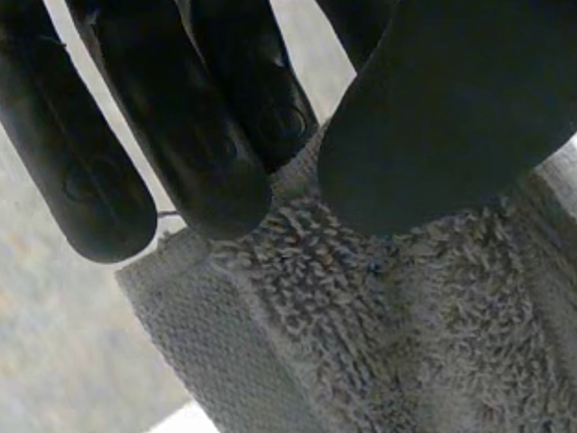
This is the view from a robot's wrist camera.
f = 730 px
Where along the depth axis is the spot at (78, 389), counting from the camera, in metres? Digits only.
0.707

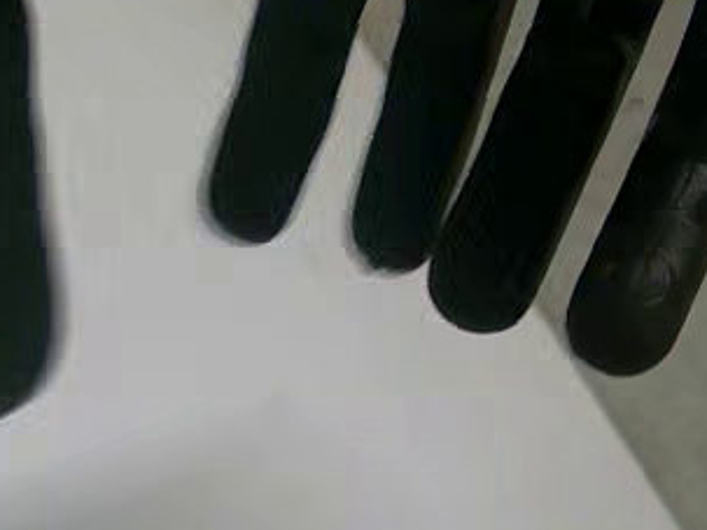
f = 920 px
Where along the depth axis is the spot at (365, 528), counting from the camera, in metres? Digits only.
0.431

